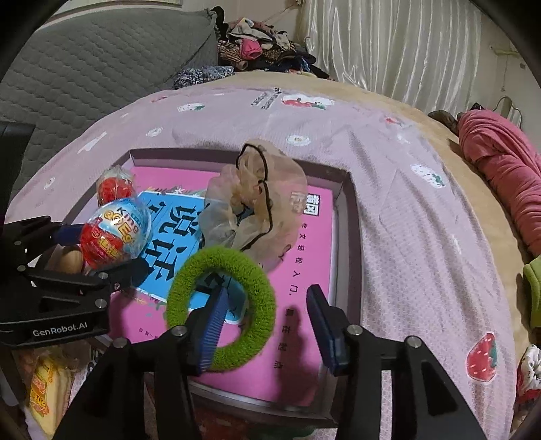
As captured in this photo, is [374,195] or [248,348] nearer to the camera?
[248,348]

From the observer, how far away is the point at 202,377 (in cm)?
10.8

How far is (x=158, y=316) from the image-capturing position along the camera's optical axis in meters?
0.132

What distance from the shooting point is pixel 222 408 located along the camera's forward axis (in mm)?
89

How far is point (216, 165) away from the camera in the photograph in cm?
23.7

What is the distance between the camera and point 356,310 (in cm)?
11.8

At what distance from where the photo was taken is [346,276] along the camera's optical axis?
15.0 centimetres

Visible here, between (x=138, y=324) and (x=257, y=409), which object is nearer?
(x=257, y=409)

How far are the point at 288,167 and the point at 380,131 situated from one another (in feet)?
1.155

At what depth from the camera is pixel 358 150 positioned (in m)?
0.281

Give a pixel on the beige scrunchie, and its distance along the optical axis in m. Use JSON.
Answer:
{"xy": [270, 199], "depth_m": 0.143}

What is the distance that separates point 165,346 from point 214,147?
0.873ft

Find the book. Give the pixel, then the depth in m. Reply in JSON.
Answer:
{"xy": [304, 270], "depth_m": 0.162}

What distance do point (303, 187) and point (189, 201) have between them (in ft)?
0.403

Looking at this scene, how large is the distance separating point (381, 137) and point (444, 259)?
0.285 metres

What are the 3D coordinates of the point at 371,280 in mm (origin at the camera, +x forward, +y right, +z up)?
(156, 86, -36)

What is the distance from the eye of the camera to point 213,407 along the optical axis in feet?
0.294

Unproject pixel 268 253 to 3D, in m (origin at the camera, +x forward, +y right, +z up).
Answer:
(0.145, 0.000, -0.012)

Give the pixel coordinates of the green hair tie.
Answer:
(257, 304)

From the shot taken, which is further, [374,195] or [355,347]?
[374,195]
